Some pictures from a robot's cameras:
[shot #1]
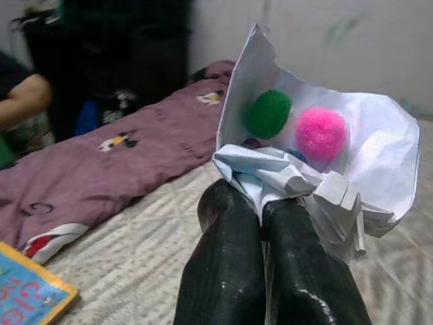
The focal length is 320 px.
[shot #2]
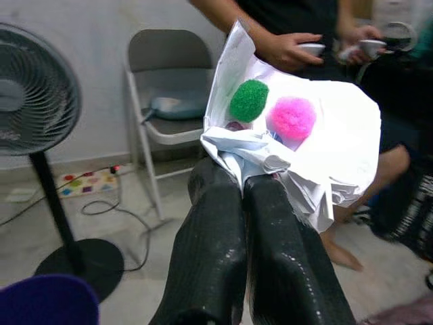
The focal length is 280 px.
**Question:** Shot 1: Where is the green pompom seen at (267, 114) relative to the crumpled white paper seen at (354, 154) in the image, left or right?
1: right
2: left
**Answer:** 2

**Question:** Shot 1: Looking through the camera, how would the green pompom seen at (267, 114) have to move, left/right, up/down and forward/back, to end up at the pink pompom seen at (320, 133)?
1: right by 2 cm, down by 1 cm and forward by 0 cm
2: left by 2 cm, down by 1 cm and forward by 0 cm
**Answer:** 1

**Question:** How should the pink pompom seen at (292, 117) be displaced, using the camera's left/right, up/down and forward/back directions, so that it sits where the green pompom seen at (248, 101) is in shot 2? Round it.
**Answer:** left by 2 cm, up by 1 cm and back by 0 cm

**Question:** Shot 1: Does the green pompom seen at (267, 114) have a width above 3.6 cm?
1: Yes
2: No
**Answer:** 2

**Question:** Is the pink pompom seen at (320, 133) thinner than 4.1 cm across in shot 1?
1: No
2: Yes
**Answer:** 2

